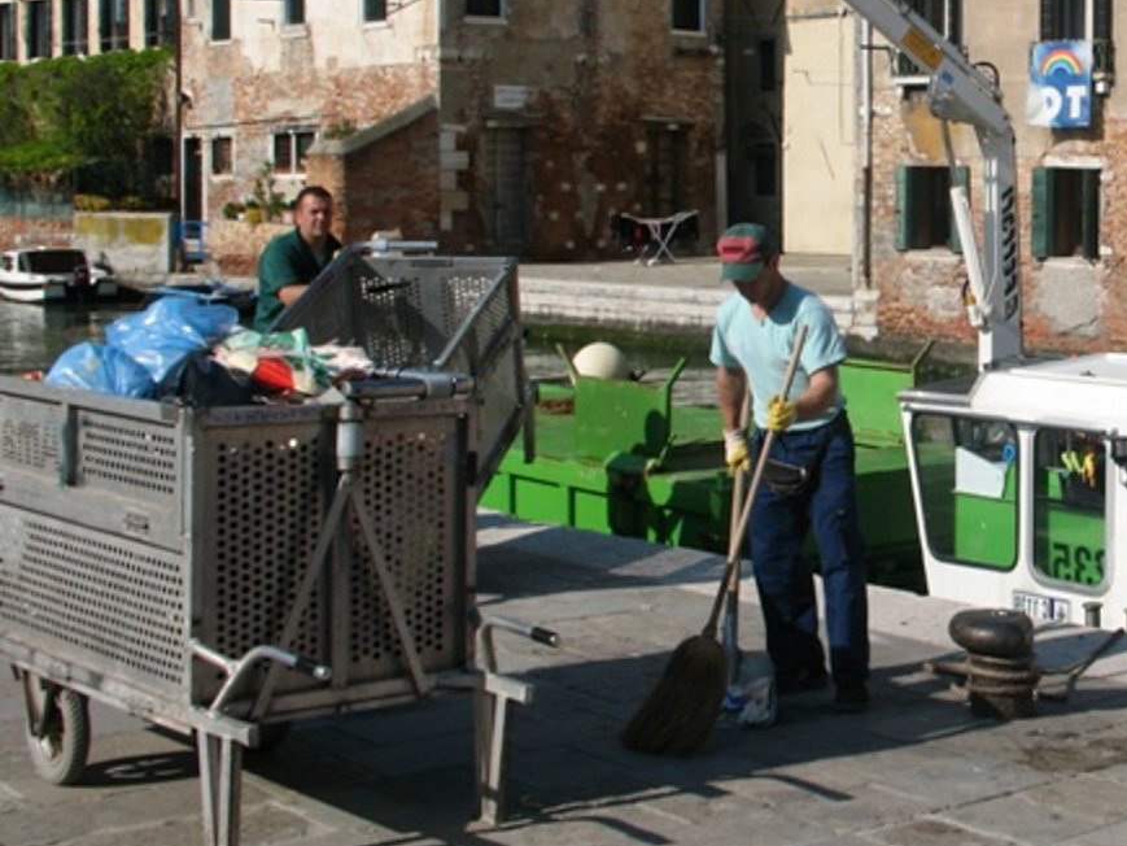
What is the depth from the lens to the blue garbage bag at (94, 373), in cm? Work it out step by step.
Edge pixels: (49, 368), (157, 387)
True size across the line of sight ≈ 32.7 cm
Size in the image = √((157 − 49)² + (387 − 368)²) = 110 px
Focal length ≈ 2090 px
Depth = focal length × true size ÷ size in the image = 2090 × 32.7 ÷ 110 = 621.3 cm
